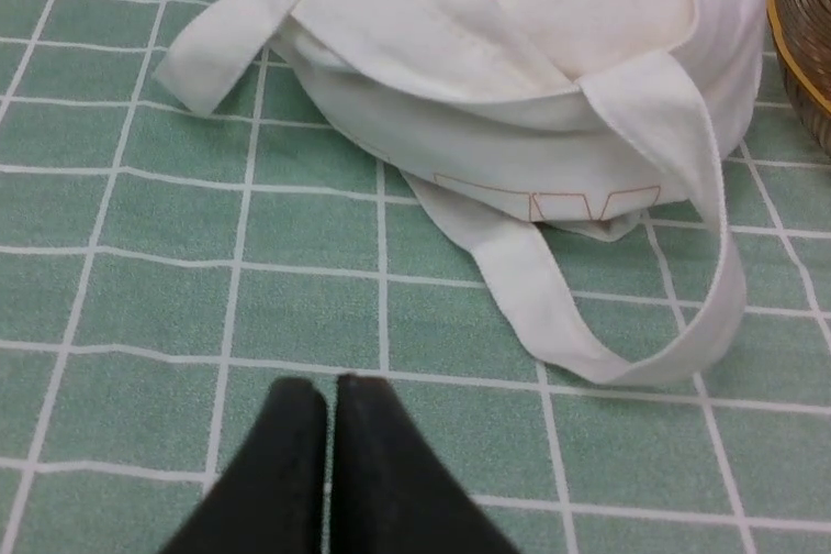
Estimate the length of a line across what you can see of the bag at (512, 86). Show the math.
Physical size ≈ 19.7 cm
Opposite edges: (159, 80), (756, 91)
Size in the image = √((756 - 159)² + (91 - 80)²) = 597 px
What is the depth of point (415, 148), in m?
0.318
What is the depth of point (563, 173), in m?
0.294
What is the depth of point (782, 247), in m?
0.341
